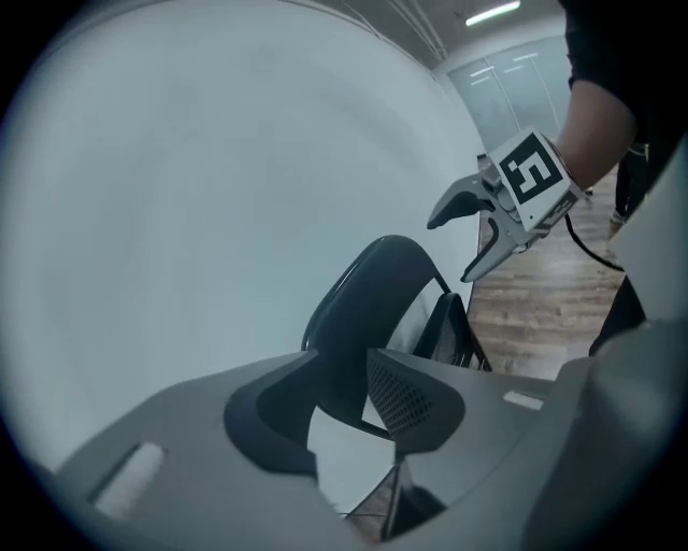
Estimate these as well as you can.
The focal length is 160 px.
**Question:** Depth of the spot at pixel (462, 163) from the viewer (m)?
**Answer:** 1.118

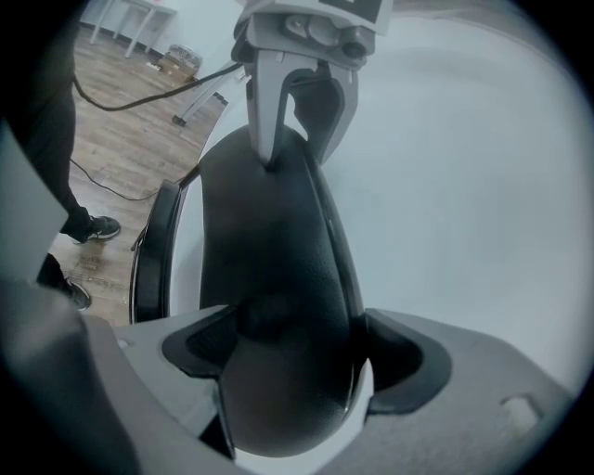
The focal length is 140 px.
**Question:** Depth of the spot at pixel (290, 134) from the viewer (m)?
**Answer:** 0.121

